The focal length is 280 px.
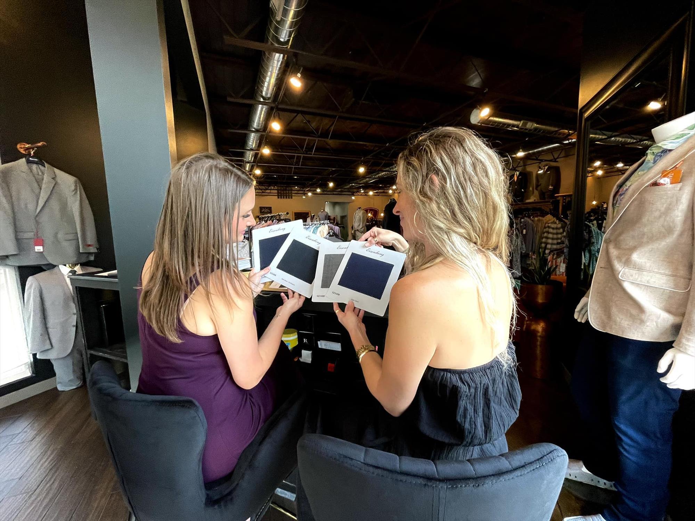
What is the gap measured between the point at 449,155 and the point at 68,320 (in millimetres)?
3247

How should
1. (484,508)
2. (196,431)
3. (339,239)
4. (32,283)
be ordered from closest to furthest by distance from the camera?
(484,508) < (196,431) < (339,239) < (32,283)

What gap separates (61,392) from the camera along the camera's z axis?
249 cm

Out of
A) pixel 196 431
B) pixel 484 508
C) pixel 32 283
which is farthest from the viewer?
pixel 32 283

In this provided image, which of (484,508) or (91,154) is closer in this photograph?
(484,508)

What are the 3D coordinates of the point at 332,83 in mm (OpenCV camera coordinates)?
(-275, -3300, 5305)

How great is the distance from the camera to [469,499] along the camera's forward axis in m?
0.45

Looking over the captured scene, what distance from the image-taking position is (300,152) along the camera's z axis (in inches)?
376

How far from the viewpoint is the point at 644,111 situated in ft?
14.3

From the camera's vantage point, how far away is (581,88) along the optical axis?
231 cm

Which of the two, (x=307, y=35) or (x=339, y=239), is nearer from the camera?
(x=339, y=239)

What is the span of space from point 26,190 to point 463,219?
321cm

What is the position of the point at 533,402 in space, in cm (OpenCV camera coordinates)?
(147, 112, 225)

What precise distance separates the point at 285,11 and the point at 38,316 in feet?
11.9

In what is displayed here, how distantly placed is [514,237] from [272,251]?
4.38m

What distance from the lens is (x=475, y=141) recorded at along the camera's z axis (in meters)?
0.82

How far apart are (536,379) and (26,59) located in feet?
16.8

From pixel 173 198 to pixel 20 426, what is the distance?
103 inches

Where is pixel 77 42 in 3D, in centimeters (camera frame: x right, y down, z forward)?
(-238, -192, 251)

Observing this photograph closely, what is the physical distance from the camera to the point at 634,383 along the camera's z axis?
1195 millimetres

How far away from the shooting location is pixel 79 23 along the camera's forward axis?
248 centimetres

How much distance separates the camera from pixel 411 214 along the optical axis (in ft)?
2.80

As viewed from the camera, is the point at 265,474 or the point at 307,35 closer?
the point at 265,474
